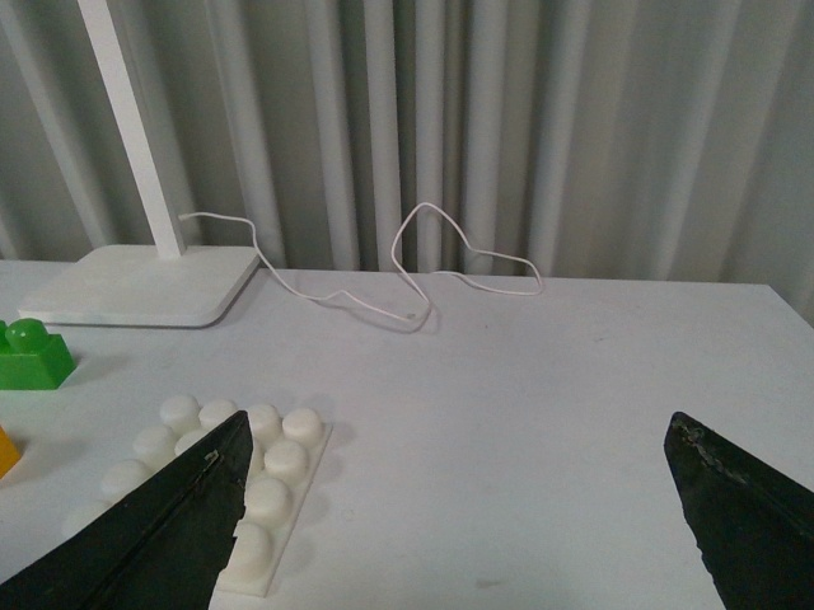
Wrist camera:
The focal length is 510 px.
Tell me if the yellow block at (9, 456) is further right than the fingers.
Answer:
No
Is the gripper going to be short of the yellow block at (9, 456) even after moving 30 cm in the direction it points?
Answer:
No
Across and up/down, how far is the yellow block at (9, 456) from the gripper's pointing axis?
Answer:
Left: 28.4 cm, down: 19.1 cm
